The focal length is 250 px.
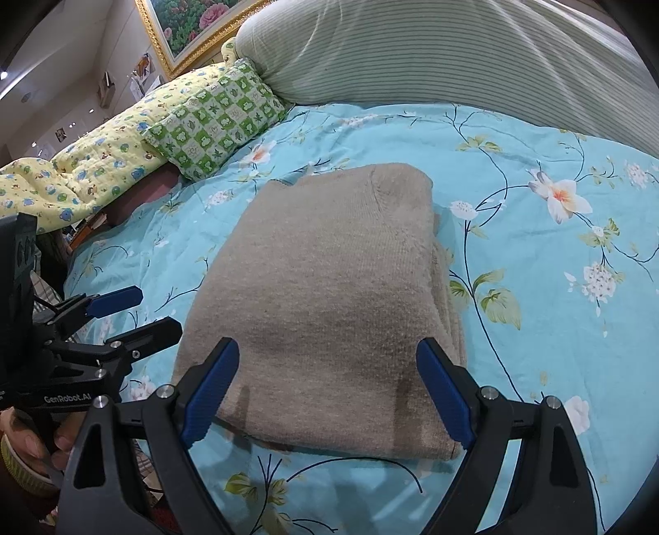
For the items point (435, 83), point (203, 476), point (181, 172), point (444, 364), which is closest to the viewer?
point (444, 364)

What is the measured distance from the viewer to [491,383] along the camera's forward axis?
141 mm

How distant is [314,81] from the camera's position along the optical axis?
1.542 feet

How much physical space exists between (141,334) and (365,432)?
0.129m

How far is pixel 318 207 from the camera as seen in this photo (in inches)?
8.65

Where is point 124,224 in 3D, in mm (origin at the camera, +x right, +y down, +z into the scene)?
(-470, -117, 445)

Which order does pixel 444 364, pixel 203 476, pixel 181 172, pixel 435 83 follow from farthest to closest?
1. pixel 181 172
2. pixel 435 83
3. pixel 203 476
4. pixel 444 364

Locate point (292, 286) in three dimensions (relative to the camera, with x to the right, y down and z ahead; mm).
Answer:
(-22, 8, 164)

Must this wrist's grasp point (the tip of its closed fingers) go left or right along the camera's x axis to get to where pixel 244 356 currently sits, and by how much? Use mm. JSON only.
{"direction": "left", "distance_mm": 57}

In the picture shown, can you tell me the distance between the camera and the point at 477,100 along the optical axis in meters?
0.335

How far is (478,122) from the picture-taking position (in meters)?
0.316

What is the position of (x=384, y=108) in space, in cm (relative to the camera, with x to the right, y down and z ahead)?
(11.3, -33.3, 42.3)

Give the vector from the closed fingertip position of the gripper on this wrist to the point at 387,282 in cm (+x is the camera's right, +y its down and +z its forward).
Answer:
(3.3, -3.2, 1.3)

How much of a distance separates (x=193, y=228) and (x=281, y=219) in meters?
0.242

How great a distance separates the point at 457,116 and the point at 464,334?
15.16 inches

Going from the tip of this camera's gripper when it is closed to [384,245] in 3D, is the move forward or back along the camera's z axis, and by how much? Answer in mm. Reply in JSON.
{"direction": "forward", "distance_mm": 32}

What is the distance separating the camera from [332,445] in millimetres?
125

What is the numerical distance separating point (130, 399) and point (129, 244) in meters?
0.335

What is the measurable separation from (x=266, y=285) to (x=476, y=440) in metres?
0.151

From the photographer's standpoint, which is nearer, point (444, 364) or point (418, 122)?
point (444, 364)

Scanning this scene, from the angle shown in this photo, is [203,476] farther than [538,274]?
No

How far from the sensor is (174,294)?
286 mm

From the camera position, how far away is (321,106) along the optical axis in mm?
498

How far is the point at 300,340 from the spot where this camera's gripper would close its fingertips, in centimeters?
2.7

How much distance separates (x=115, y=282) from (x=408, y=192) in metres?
0.474

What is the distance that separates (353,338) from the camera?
0.142 m

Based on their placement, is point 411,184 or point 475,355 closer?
point 475,355
